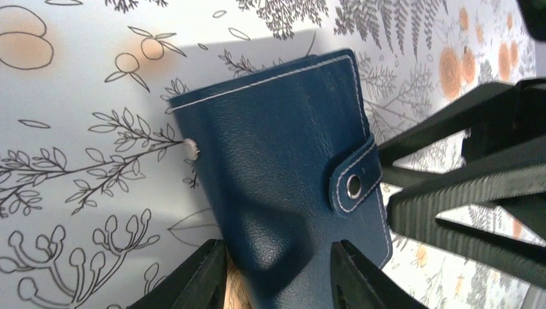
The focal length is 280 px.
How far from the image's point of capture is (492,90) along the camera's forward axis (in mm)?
135

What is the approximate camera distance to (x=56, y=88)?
7.1 centimetres

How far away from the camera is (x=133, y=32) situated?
8.2 cm

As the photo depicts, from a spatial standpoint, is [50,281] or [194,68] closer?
[50,281]

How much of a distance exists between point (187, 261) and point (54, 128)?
49mm

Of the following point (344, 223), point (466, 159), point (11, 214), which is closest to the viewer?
point (11, 214)

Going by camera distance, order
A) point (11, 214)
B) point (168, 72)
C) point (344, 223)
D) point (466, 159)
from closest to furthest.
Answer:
point (11, 214) < point (168, 72) < point (344, 223) < point (466, 159)

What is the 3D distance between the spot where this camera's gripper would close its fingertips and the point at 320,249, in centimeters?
1.8

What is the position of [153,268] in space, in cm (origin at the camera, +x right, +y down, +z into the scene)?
(-3.7, 3.5, 8.6)

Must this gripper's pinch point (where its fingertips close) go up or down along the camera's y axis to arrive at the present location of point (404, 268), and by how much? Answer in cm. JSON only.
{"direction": "down", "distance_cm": 3.9}

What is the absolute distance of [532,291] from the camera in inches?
15.44

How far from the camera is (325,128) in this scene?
0.10 metres

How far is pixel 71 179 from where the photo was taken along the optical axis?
73 mm

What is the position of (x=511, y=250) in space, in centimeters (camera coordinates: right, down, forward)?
(8.5, 3.4, 9.8)

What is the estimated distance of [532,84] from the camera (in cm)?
14.3

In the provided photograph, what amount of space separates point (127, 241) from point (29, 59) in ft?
0.18

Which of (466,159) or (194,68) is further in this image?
(466,159)

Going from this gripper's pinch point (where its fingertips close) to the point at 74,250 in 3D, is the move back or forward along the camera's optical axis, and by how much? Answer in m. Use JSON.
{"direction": "back", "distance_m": 0.022}

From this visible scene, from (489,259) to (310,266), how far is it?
6.5 centimetres

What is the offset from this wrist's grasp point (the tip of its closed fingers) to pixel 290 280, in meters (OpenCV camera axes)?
(0.004, 0.009, 0.000)

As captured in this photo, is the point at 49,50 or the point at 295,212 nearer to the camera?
the point at 49,50

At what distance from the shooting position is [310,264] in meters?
0.10

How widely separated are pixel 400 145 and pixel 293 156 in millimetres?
74

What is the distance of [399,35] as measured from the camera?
171 mm

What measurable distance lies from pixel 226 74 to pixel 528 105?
138mm

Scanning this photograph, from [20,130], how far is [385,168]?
145mm

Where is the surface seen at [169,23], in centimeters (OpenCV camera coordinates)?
(-3.3, -4.1, 8.8)
